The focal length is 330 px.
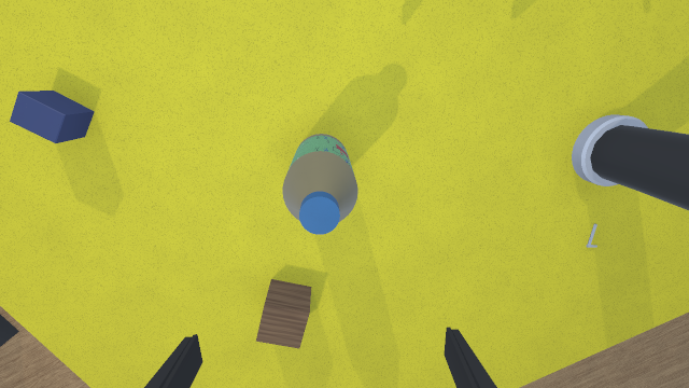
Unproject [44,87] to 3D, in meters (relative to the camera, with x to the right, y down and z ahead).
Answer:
(-0.339, -0.120, 0.375)

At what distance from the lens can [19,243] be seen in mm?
431

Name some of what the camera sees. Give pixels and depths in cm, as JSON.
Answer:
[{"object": "block", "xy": [51, 115], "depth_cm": 34.1}, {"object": "cube", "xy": [284, 314], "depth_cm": 42.0}, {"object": "hex key", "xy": [591, 237], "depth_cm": 47.4}, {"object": "bottle", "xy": [320, 181], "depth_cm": 26.6}]

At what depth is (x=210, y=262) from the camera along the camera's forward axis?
0.46 meters

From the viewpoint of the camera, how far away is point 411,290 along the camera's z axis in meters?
0.49

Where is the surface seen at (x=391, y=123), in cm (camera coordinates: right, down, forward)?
(5.8, -8.7, 41.0)

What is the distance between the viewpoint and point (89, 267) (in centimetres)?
44.8

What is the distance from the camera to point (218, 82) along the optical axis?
384 millimetres

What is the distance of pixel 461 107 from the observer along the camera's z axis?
1.341ft

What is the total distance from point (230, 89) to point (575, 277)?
0.55 m

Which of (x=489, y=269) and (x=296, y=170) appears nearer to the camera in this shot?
(x=296, y=170)

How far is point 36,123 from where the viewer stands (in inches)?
13.48

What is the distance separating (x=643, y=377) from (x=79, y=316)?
214.1cm

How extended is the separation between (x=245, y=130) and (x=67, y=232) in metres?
0.27

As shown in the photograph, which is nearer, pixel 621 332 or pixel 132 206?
pixel 132 206

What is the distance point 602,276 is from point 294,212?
1.612 feet

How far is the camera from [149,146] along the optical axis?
1.319 ft

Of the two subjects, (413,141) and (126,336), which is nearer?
(413,141)
